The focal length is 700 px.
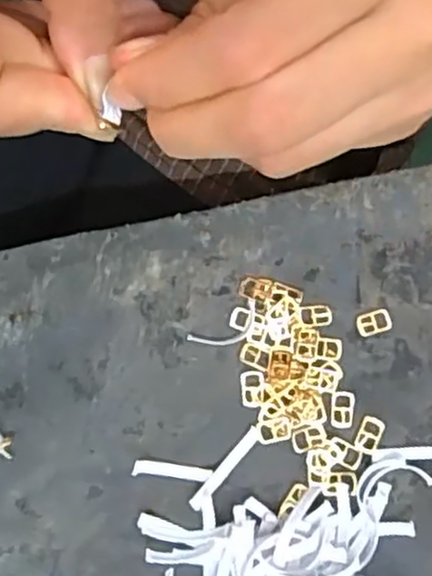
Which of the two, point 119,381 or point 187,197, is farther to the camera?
point 187,197

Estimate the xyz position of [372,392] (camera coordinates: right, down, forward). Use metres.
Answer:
(0.084, 0.055, 0.377)

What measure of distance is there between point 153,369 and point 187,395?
23mm

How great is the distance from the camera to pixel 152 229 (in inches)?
15.29

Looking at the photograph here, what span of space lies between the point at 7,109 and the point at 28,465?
25.3cm

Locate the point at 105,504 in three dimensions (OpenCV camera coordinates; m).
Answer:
(-0.056, 0.110, 0.366)

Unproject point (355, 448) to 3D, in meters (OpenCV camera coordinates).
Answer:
(0.073, 0.083, 0.371)

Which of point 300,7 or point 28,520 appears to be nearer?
point 300,7

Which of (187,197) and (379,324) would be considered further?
(187,197)

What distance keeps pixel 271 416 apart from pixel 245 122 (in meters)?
0.245

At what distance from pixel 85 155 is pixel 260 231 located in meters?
0.161

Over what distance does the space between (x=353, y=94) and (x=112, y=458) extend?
0.875 feet

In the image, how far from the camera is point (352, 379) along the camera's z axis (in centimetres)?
37.7

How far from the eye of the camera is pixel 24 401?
0.374 m

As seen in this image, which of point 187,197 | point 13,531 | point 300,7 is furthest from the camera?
point 187,197

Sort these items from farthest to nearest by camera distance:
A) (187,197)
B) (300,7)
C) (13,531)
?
(187,197) → (13,531) → (300,7)

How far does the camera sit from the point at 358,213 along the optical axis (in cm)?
39.2

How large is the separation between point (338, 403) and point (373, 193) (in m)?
0.119

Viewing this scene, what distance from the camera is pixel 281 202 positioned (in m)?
0.393

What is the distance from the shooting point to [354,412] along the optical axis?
37.4 centimetres

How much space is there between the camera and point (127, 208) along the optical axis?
0.480 metres

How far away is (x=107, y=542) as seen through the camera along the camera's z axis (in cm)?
36.3

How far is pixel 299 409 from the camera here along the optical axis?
0.372m
